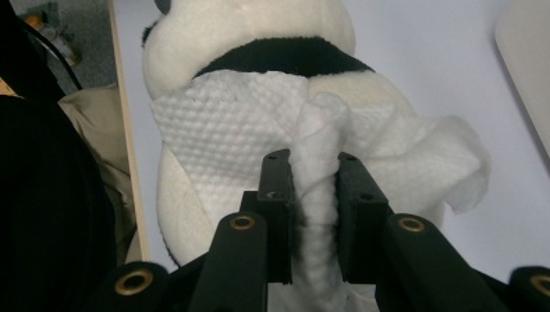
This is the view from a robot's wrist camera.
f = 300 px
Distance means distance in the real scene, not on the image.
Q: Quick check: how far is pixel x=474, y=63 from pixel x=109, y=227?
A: 0.400 m
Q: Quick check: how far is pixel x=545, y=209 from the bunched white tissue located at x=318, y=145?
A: 0.230 m
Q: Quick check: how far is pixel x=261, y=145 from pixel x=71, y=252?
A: 0.277 m
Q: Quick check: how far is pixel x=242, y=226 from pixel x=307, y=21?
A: 0.126 m
